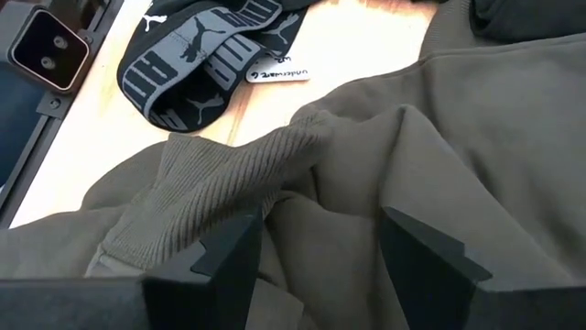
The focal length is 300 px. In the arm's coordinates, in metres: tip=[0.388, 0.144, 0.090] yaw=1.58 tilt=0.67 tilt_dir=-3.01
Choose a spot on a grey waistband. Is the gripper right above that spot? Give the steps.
Grey waistband: at (198, 60)
Going straight down, the gripper lands at: (323, 236)
Error right in the picture ≈ -0.079 m
Error up in the picture ≈ 0.110 m
Picture right, in the arm's axes = (cos(yaw), sin(yaw)) = (cos(1.58), sin(1.58)) = (-0.009, 1.000)
Picture up, in the arm's axes = (-sin(yaw), cos(yaw)) = (-1.000, -0.009)
Move = error right * picture right + error up * picture up = -0.079 * (-0.009, 1.000) + 0.110 * (-1.000, -0.009) = (-0.109, -0.080) m
Target = tip + move = (0.388, 0.144) + (-0.109, -0.080) = (0.279, 0.064) m
Distance to move = sqrt((-0.109)^2 + (-0.080)^2) = 0.135 m
Lined up (within 0.02 m)? 0.135 >= 0.02, so no
